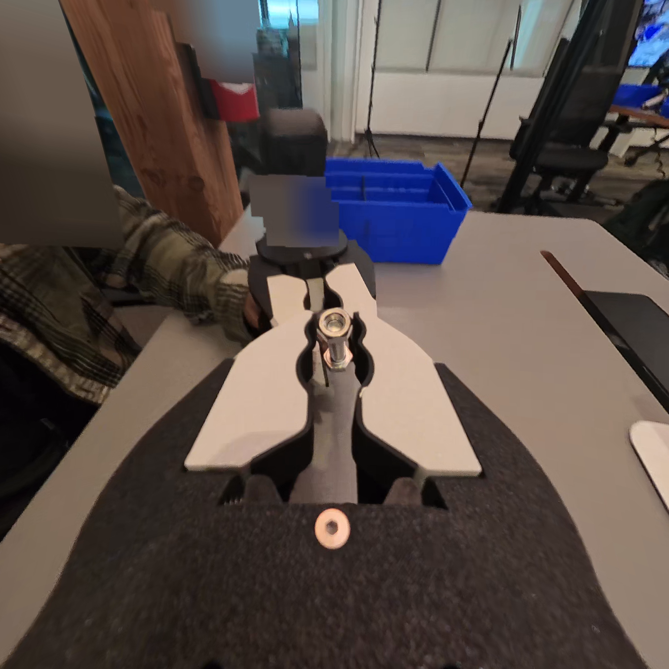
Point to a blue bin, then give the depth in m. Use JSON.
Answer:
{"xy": [394, 221], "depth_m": 0.412}

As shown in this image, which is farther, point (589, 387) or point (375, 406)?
point (589, 387)

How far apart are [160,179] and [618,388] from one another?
2.956 feet

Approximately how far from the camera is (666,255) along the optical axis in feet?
5.86

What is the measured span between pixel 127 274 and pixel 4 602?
12.58 inches

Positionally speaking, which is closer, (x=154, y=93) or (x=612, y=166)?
(x=154, y=93)

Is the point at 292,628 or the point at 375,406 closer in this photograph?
the point at 292,628

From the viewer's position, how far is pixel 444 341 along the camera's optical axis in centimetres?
35.6

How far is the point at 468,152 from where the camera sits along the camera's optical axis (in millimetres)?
3805

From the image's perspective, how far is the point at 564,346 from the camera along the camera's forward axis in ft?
1.16

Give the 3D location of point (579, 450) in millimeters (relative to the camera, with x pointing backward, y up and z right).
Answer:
(-264, -109, 230)

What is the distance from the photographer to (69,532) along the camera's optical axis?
0.21m

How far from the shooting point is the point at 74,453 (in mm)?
249

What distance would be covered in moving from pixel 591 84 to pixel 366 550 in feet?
9.83

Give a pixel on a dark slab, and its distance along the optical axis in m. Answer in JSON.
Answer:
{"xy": [633, 325], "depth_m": 0.385}

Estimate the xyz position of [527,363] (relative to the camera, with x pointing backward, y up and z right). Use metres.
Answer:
(-0.334, -0.035, 0.230)

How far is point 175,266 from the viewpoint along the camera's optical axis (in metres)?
0.35

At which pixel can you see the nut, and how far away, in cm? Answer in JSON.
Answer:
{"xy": [338, 362], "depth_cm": 16.6}

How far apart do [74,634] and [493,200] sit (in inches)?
128.49

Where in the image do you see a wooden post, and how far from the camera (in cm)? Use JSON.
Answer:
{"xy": [152, 127], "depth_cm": 58.0}

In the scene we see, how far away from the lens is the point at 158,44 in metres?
0.49
